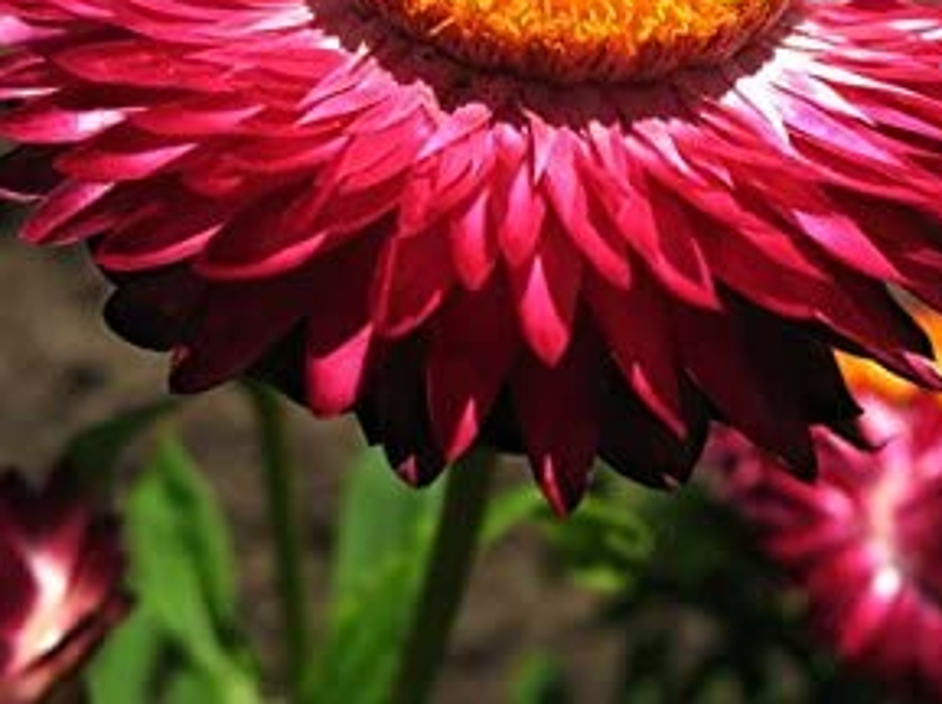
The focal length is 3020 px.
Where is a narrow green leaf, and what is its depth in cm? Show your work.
Position in the image: (197, 529)
Edges: (167, 438), (233, 624)
Apparent size = √((233 − 167)² + (624 − 438)²) = 197 px
Actual size ≈ 1.4 cm
Distance = focal length × actual size ÷ apparent size = 3020 × 1.4 ÷ 197 = 21.5 cm
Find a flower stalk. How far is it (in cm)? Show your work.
Position in the image: (281, 526)
Edges: (265, 386), (294, 689)
Apparent size = √((294 − 265)² + (689 − 386)²) = 304 px
Actual size ≈ 2.0 cm
Distance = focal length × actual size ÷ apparent size = 3020 × 2.0 ÷ 304 = 19.9 cm
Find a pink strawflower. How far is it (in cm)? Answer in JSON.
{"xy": [506, 89], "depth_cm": 16.3}
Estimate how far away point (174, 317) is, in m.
0.15
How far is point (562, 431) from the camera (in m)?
0.15
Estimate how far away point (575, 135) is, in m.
0.16
